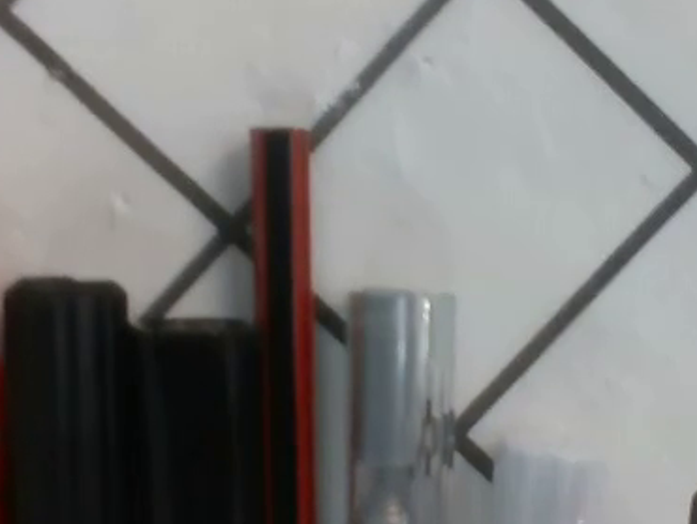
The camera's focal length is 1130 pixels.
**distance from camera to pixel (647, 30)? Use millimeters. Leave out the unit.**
147

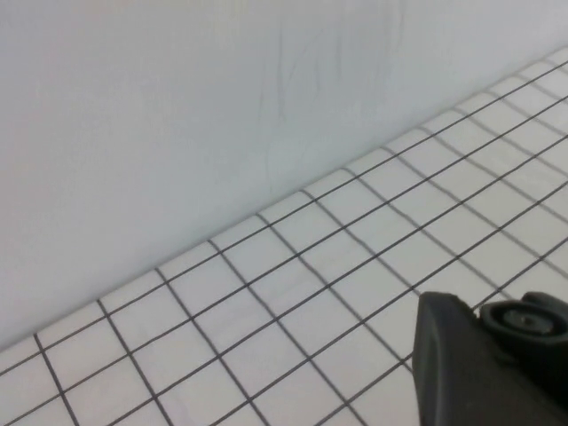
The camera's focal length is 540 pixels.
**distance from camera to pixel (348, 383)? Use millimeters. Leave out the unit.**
358

